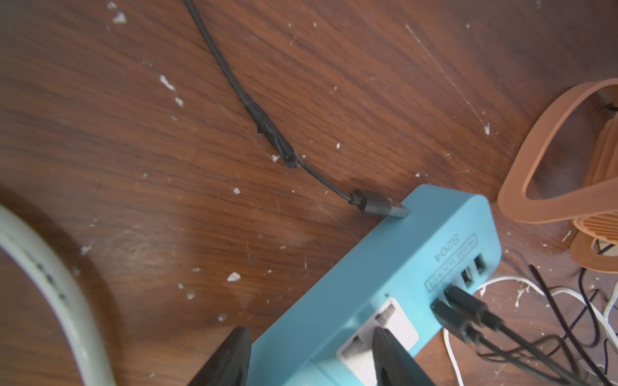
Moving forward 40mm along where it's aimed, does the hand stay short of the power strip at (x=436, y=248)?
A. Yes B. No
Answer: B
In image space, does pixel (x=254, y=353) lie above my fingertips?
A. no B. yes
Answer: A
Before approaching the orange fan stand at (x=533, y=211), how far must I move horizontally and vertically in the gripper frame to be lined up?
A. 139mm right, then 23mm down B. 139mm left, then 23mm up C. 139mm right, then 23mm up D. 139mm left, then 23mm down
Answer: C
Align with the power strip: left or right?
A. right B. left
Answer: A
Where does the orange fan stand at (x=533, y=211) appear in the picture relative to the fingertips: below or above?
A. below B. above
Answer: B
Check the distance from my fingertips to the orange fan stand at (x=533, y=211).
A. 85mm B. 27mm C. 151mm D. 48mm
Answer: C
